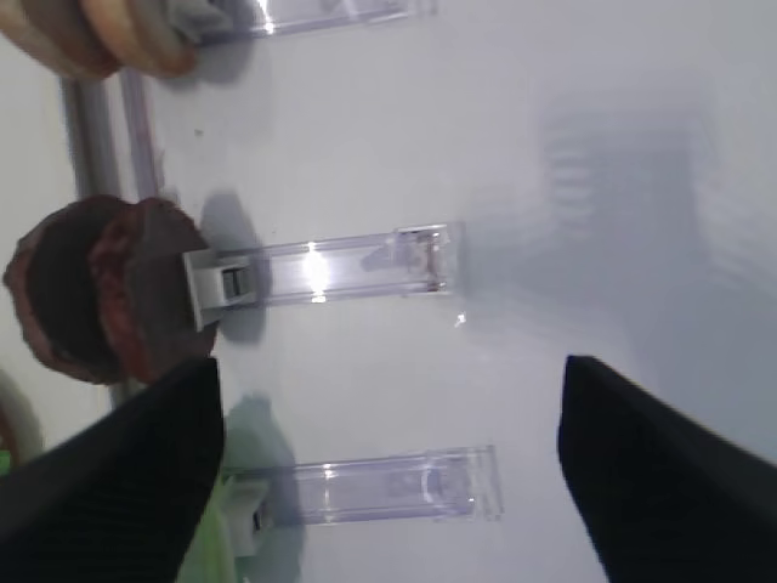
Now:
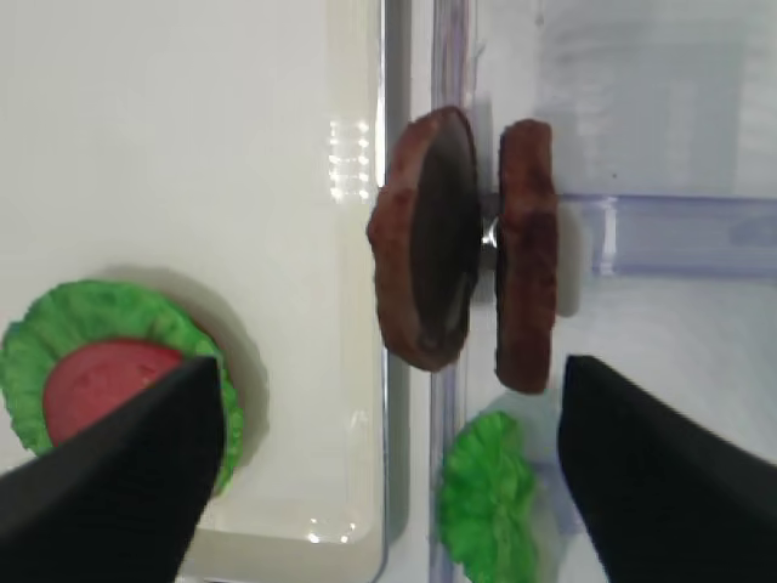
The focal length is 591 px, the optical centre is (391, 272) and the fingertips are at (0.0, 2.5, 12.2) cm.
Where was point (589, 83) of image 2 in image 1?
[241, 170]
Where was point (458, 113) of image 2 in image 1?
[112, 200]
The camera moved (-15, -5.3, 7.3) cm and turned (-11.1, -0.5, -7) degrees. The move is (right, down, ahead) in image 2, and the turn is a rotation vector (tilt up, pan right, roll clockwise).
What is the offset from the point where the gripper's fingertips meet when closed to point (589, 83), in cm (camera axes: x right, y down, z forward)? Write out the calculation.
Same point in image 1: (241, 170)
Lens distortion: small
Without the rotation = (241, 170) rotated by (11.1, 0.5, 7) degrees = (260, 28)
Shift in x = 260 - 589 = -329 px
Pixels from centre = 260 - 391 = -131 px
Depth = (focal length * move right - pixels from centre * move ahead) / shift = (591 * (-15) - (-131) * 7.3) / (-329) = (-8865 - (-956.3)) / (-329) = -7908.7 / (-329) = 24.0 cm
Right of the camera ~ 7.9 cm
Down from the camera ~ -7.6 cm
Offset = (right, down, depth) - fingertips = (7.9, -7.6, 24.0) - (0.0, 2.5, 12.2) = (7.9, -10.1, 11.8) cm
Is that point where the fingertips would close? no
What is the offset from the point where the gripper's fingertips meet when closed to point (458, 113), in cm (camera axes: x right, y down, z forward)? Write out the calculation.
Same point in image 1: (112, 200)
Lens distortion: small
Without the rotation = (112, 200) rotated by (11.1, 0.5, 7) degrees = (123, 45)
Shift in x = 123 - 458 = -335 px
Pixels from centre = 123 - 391 = -268 px
Depth = (focal length * move right - pixels from centre * move ahead) / shift = (591 * (-15) - (-268) * 7.3) / (-335) = (-8865 - (-1956.4)) / (-335) = -6908.6 / (-335) = 20.6 cm
Right of the camera = (x - centre x) * depth / focal length = (458 - 391) * 20.6 / 591 = 2.3 cm
Down from the camera = (y - centre y) * depth / focal length = (113 - 272) * 20.6 / 591 = -5.5 cm
Offset = (right, down, depth) - fingertips = (2.3, -5.5, 20.6) - (0.0, 2.5, 12.2) = (2.3, -8.0, 8.4) cm
Is that point where the fingertips would close? no
